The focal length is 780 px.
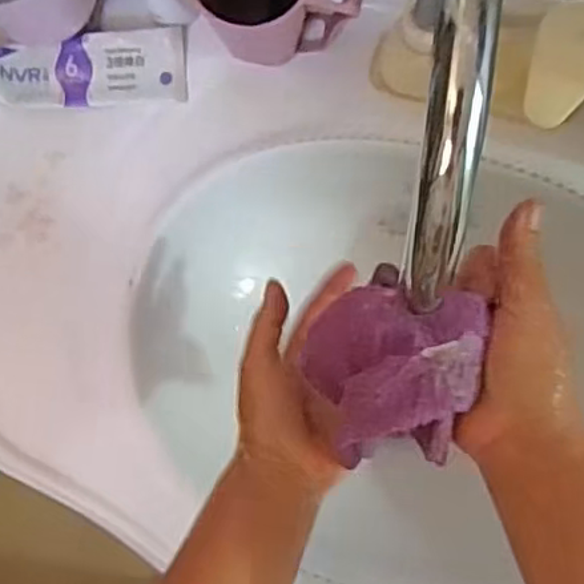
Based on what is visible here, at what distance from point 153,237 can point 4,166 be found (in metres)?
0.12

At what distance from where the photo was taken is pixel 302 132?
575mm

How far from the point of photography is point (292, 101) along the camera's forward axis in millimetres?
572

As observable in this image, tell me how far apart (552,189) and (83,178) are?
0.34m

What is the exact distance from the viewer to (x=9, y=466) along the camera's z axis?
0.56m

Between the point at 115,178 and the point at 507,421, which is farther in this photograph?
the point at 115,178

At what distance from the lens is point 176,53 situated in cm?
58.0

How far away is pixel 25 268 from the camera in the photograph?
0.58 metres

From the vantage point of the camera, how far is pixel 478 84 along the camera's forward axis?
0.902 feet

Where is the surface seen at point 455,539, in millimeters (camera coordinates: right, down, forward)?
(123, 188, 587)

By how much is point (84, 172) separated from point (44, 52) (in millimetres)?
92

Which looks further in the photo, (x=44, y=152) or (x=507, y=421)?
(x=44, y=152)

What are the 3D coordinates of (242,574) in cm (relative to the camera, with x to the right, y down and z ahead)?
(-2.6, 14.4, 38.7)

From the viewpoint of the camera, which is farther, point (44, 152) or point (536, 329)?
point (44, 152)

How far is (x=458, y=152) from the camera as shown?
28.3 cm

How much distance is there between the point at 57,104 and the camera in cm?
57.9

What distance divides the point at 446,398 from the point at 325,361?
0.214 ft

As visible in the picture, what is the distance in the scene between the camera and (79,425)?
1.858 ft

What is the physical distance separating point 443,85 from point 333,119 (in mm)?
300

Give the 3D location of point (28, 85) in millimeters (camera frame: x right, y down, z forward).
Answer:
(-197, -152, 577)

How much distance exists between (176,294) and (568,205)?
29.6cm
